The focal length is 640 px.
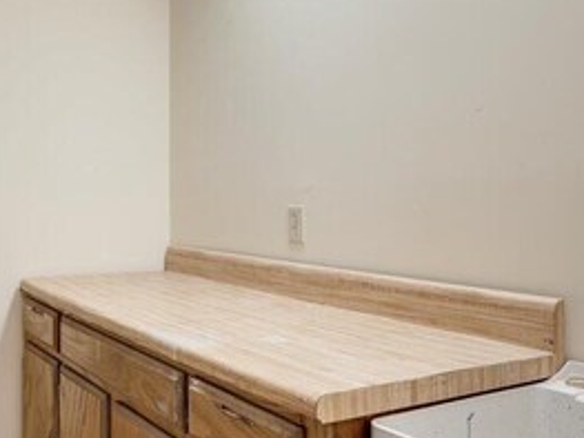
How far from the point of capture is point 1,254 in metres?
2.11

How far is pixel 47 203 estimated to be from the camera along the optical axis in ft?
7.27

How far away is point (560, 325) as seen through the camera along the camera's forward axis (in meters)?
1.48

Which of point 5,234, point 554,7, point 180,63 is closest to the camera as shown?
point 554,7

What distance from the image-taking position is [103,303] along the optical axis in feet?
5.72

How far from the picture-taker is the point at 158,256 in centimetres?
255

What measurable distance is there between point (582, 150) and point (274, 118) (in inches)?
36.7

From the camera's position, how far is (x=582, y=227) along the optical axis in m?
1.46

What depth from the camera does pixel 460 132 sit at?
5.43 feet

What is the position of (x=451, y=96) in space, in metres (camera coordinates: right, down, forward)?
(0.36, -0.30, 1.67)

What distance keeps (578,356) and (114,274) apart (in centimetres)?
151

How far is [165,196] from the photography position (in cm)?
257

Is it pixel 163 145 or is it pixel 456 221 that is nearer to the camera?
pixel 456 221

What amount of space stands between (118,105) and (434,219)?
1310mm

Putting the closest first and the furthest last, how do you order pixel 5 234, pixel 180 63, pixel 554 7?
pixel 554 7, pixel 5 234, pixel 180 63

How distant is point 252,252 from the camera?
221 centimetres

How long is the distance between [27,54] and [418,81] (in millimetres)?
1340

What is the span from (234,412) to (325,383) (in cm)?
20

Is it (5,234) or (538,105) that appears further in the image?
(5,234)

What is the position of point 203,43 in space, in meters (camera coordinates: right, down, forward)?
(-0.34, -0.67, 2.40)

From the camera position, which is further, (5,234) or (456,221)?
(5,234)

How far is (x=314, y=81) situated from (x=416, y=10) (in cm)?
37

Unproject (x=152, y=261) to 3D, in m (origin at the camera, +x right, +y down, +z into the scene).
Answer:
(-0.57, 0.17, 2.53)
